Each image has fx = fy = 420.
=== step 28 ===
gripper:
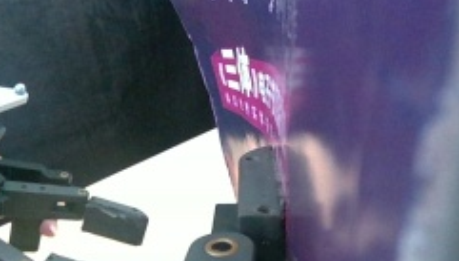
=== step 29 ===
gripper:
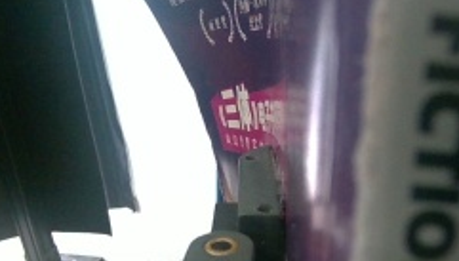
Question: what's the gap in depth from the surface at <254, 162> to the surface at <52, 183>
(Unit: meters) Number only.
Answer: 1.44

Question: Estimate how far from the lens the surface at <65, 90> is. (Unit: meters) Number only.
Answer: 1.44

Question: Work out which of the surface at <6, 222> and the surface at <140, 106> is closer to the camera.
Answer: surface at <6, 222>

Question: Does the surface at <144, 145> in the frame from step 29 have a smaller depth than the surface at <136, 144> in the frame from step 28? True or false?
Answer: False

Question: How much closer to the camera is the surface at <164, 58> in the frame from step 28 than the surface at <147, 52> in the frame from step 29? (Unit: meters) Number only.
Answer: 0.41

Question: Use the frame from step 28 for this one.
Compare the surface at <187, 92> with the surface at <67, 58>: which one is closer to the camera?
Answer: surface at <67, 58>

